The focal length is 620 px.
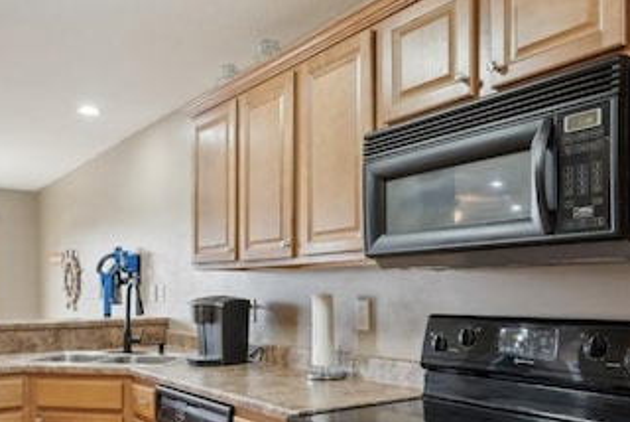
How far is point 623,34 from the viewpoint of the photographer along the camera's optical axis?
1466 millimetres

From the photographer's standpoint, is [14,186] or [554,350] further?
[14,186]

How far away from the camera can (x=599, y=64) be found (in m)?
1.45

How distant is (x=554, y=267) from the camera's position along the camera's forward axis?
1901mm

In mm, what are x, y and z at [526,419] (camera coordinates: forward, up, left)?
(1723, -587, -591)

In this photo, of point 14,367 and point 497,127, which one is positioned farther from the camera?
point 14,367

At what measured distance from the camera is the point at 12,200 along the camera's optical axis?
6.78 metres

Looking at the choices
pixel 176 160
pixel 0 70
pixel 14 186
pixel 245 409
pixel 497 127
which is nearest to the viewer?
pixel 497 127

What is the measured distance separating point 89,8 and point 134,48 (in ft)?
1.44

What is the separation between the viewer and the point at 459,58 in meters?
1.82

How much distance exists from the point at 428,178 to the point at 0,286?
6135 millimetres

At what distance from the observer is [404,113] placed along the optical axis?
1.97 m

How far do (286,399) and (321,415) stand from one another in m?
0.24

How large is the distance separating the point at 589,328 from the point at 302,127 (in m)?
1.22

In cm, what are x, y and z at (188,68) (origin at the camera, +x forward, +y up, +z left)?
(330, 73, 67)

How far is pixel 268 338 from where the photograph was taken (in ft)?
9.91

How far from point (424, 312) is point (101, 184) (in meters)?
3.72

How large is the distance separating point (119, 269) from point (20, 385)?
1.57 metres

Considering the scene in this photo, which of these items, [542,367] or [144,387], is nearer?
[542,367]

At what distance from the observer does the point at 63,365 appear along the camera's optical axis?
8.85 feet

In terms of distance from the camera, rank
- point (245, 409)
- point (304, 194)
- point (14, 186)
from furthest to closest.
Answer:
1. point (14, 186)
2. point (304, 194)
3. point (245, 409)

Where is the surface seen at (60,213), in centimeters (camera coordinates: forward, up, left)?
(618, -4, 262)

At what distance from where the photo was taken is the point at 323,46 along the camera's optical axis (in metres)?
2.31
